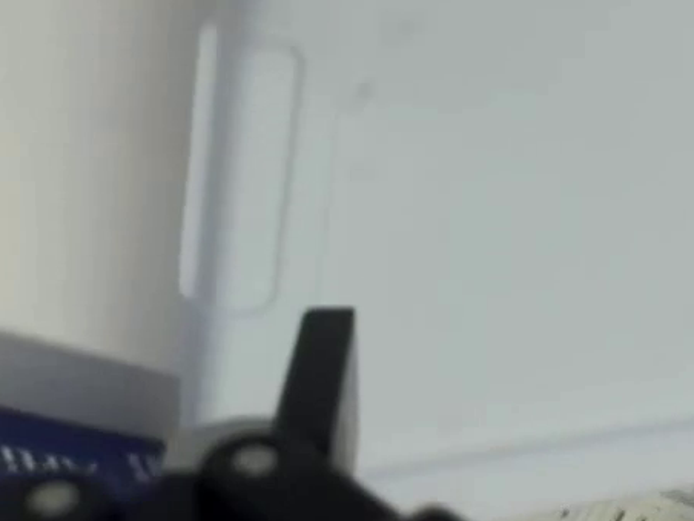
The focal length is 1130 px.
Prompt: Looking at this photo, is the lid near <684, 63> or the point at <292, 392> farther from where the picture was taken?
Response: The lid near <684, 63>, by depth.

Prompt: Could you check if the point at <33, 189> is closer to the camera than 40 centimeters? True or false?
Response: true

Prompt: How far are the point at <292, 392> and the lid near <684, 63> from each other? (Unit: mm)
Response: Around 187 millimeters.

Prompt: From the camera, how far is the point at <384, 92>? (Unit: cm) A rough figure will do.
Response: Roughly 25 centimeters from the viewpoint.

